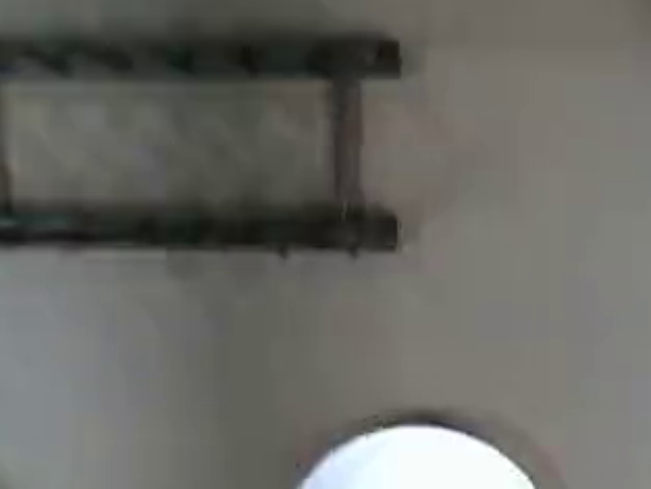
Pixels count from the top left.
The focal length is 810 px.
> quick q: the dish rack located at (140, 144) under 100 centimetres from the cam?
Yep
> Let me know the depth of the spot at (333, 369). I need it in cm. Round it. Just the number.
55
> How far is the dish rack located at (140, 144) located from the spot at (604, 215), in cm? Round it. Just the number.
31
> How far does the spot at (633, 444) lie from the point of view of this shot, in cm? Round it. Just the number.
52
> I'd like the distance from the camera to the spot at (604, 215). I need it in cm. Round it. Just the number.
51
